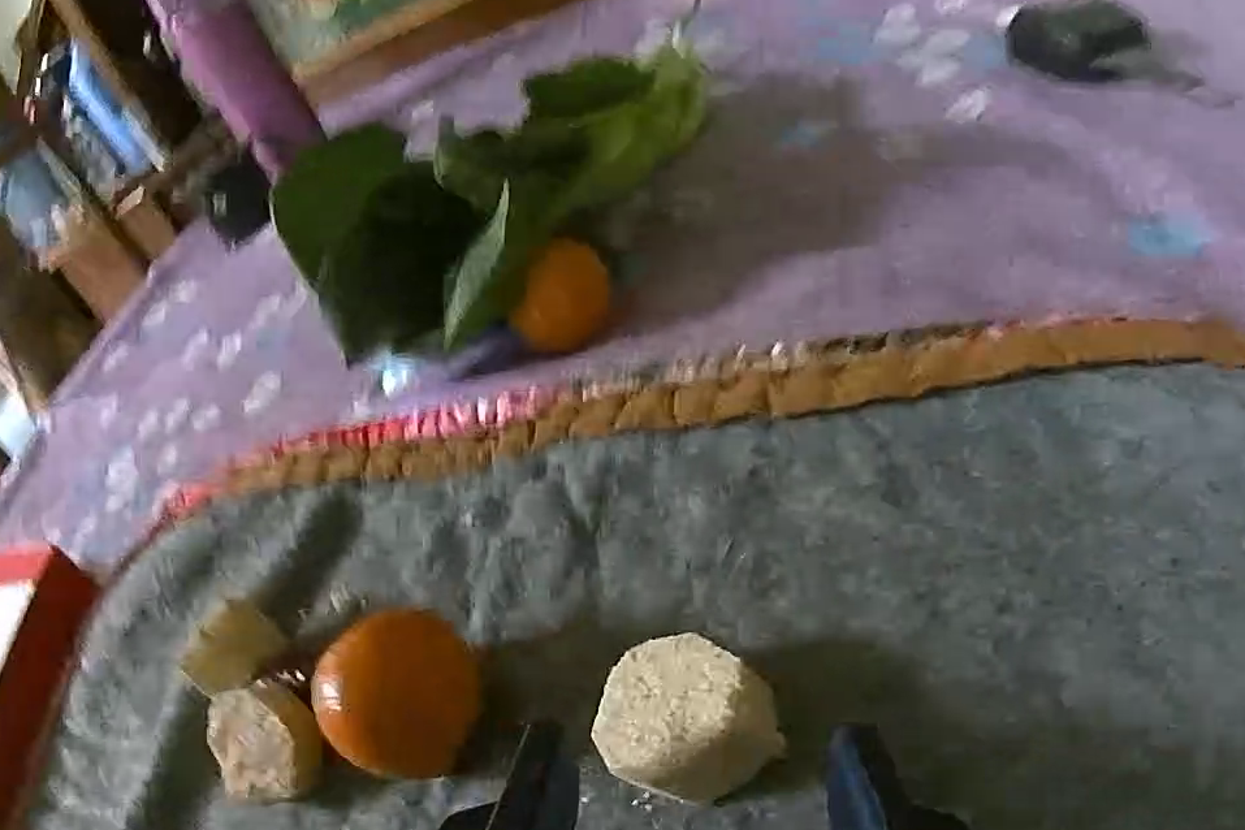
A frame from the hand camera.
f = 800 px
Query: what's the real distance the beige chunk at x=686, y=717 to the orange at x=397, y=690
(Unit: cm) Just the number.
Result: 5.6
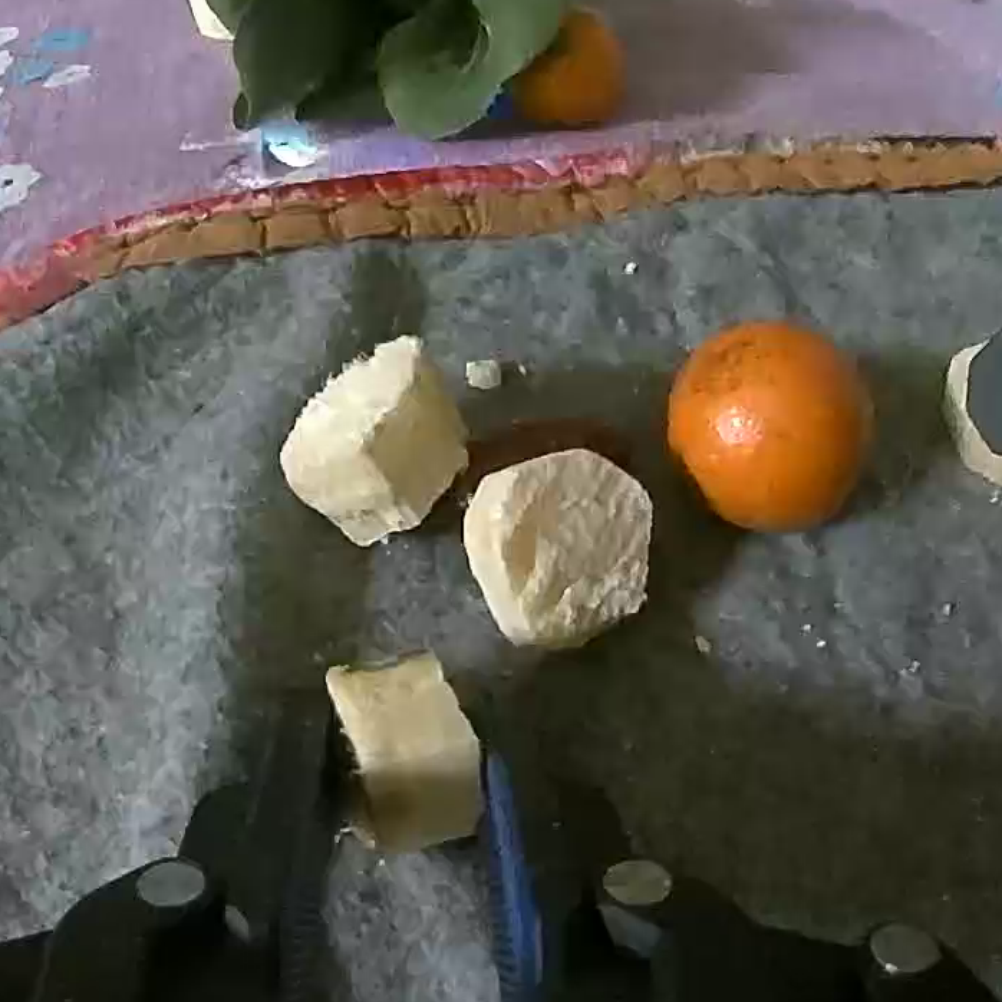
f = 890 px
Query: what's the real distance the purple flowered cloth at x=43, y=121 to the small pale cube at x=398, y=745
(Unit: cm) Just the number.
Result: 24.3
